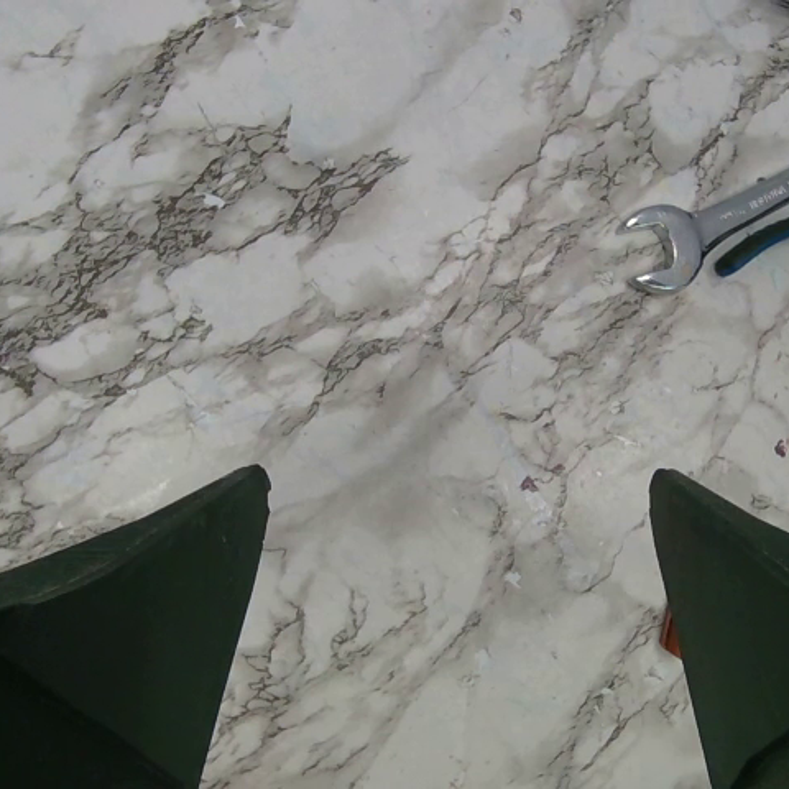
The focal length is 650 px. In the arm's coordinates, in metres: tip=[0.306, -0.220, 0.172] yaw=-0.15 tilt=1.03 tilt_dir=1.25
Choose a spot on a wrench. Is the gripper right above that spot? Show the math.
Wrench: at (691, 234)
Going straight down, the gripper lands at: (377, 484)
Offset right in the image ≈ 0.164 m
Offset up in the image ≈ 0.134 m
Image right, in the arm's axes = (cos(yaw), sin(yaw)) = (cos(-0.15), sin(-0.15)) = (0.989, -0.149)
Image up, in the arm's axes = (-sin(yaw), cos(yaw)) = (0.149, 0.989)
Move = offset right × image right + offset up × image up = 0.164 × (0.989, -0.149) + 0.134 × (0.149, 0.989) = (0.182, 0.108) m
Goal = tip + move = (0.306, -0.220) + (0.182, 0.108) = (0.488, -0.112) m
Length of the move = √(0.182² + 0.108²) = 0.212 m
Lined up (within 0.02 m)? 0.212 ≥ 0.02, so no
